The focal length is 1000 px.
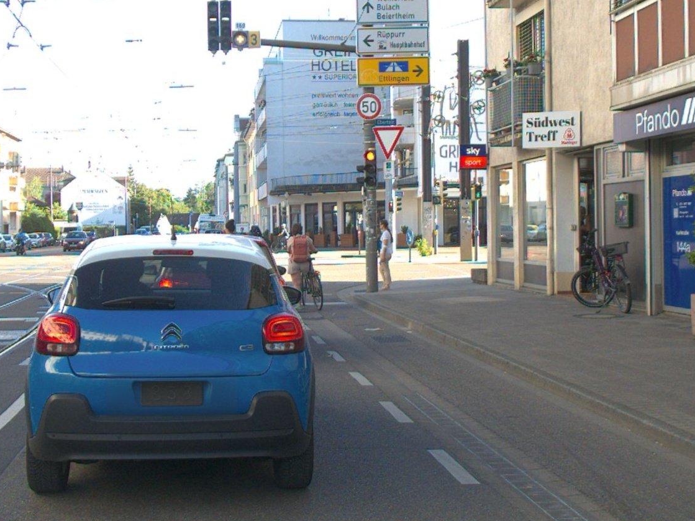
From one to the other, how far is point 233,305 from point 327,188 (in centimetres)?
6187

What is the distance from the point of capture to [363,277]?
30.1 m

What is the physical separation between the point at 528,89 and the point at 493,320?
5.97 meters

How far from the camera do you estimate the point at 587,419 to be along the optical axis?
27.2ft

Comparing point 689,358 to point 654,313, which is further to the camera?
point 654,313

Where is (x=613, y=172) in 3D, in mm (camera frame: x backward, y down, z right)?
(-16920, -1394, 4406)

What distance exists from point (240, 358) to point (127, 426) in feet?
2.35

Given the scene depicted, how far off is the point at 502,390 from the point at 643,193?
23.4 ft

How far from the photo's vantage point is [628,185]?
634 inches

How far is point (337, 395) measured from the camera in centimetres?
954

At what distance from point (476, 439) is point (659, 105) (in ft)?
24.9

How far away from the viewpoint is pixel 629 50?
14.5 meters

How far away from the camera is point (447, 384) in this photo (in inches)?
404

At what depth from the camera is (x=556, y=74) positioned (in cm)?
1909

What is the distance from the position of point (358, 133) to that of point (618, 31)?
60.0 metres

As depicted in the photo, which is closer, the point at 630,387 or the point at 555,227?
the point at 630,387

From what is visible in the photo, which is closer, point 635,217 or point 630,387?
point 630,387

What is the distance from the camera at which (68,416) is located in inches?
213

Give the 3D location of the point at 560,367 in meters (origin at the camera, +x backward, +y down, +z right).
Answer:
(-10.28, 1.02, 2.13)

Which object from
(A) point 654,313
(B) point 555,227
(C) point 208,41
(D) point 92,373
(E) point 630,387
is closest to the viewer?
(D) point 92,373

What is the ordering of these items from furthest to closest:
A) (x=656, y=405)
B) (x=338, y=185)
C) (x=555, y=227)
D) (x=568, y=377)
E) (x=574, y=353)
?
(x=338, y=185) → (x=555, y=227) → (x=574, y=353) → (x=568, y=377) → (x=656, y=405)

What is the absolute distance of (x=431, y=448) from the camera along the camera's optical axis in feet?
24.2

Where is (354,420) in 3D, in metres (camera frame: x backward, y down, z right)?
(-8.36, 1.26, 0.06)
